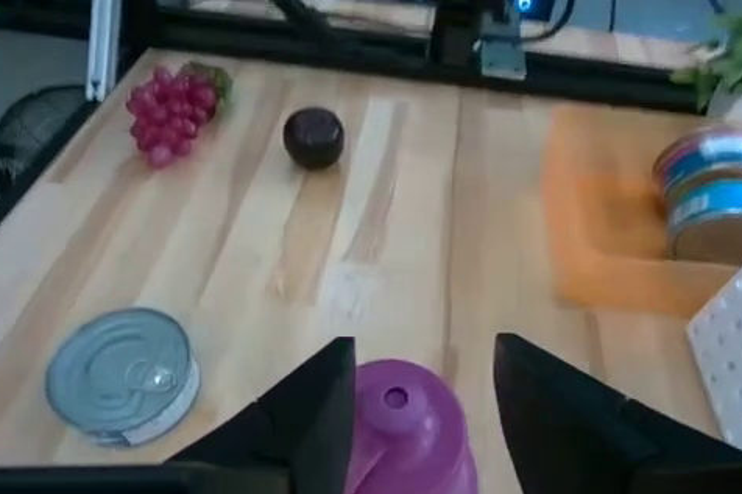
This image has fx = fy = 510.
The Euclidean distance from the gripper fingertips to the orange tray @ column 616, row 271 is 29.5 cm.
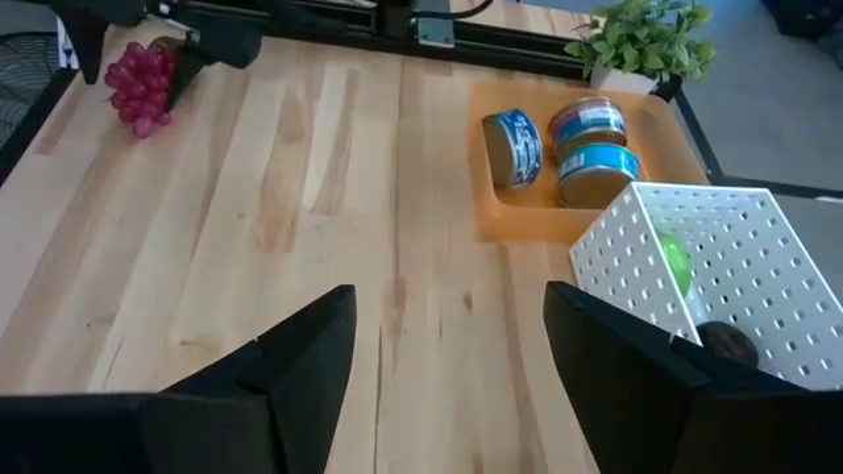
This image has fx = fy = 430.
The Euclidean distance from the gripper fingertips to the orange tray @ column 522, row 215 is 31.7 cm.
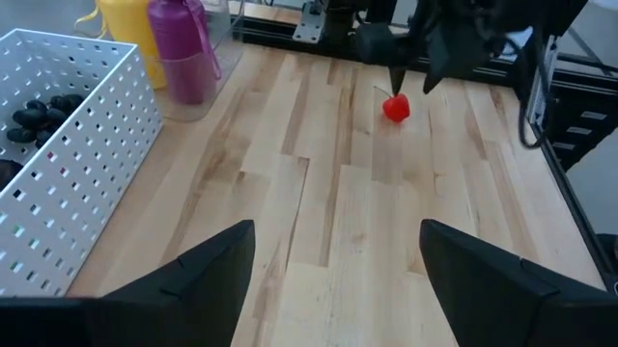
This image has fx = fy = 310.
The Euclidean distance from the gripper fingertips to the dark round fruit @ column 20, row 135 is 42.2 cm.
